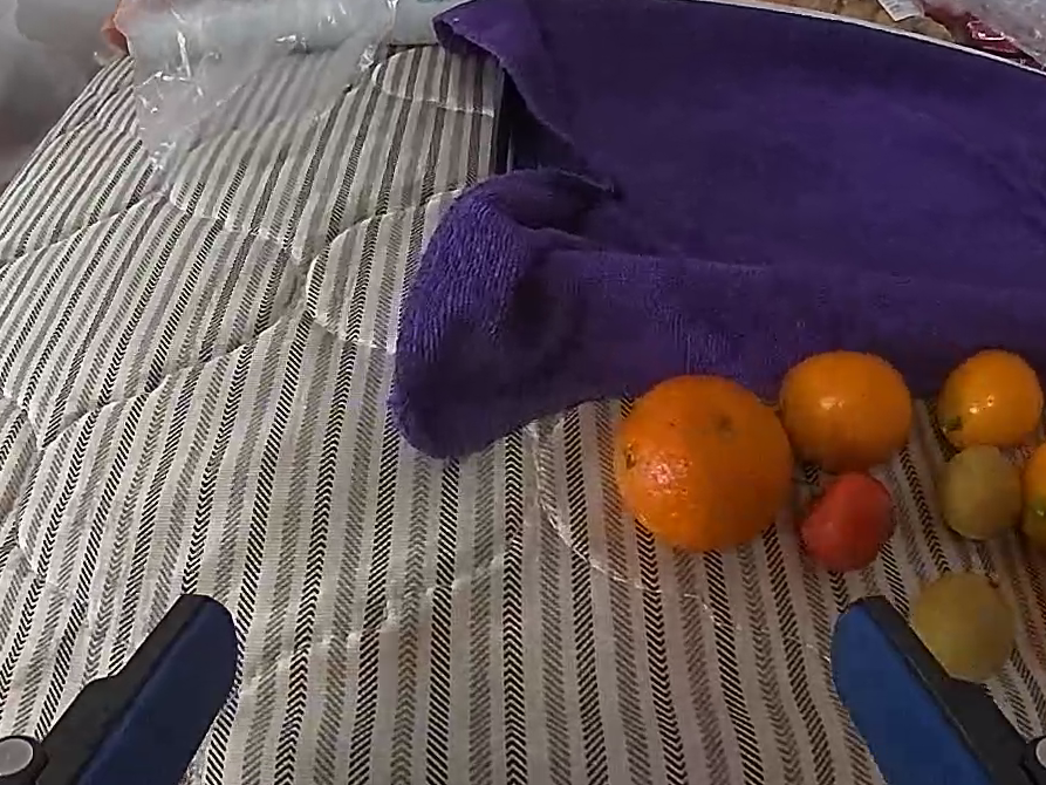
1. Suppose the picture is reflected across a vertical line. Would the largest orange at column 708, row 463 then sit to the right or left of the fruits?
right
2. To widen the gap between the fruits and the largest orange at column 708, row 463 by nudging only the largest orange at column 708, row 463, which side of the largest orange at column 708, row 463 do you touch, right or left, in the camera's view?
right
